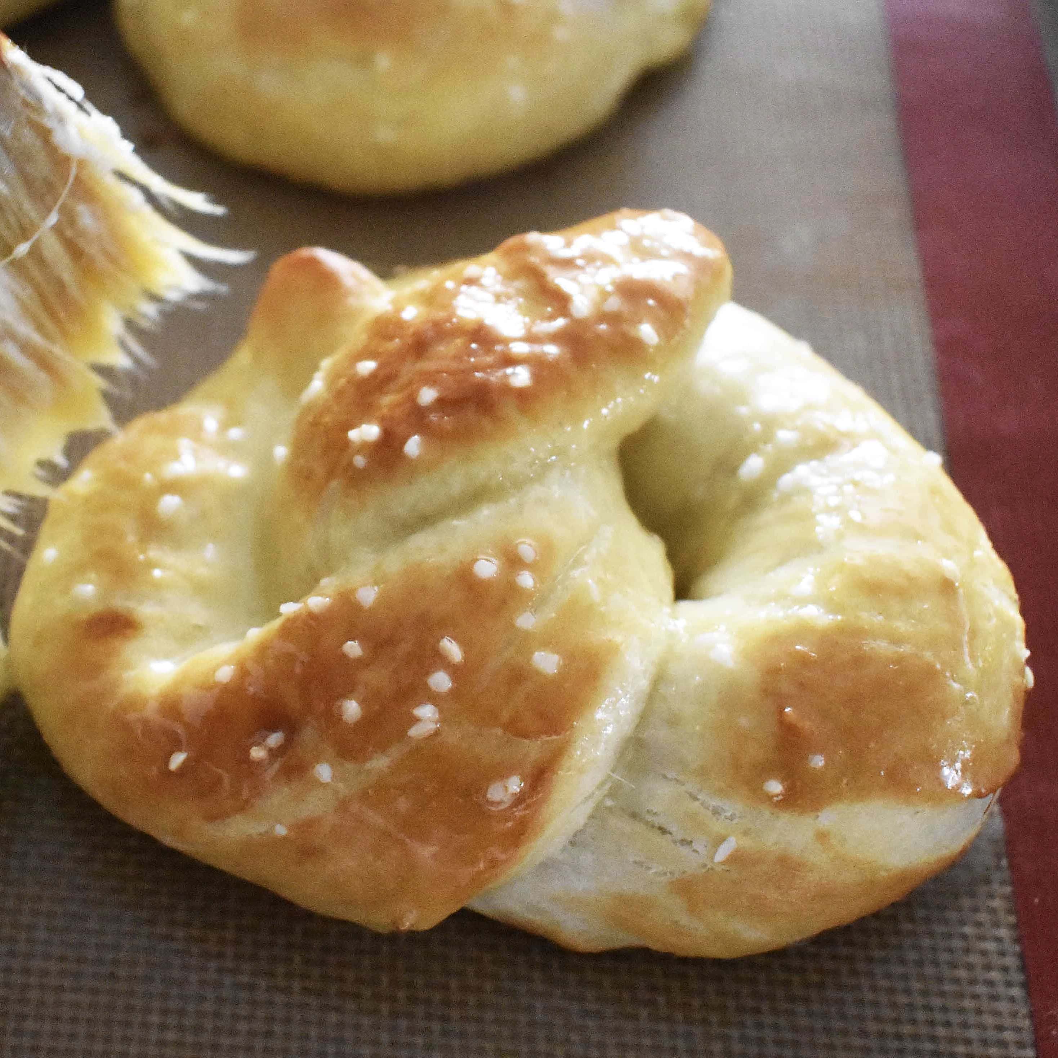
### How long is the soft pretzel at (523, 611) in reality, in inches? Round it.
5 inches.

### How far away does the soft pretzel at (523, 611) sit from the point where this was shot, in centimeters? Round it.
19 centimeters.

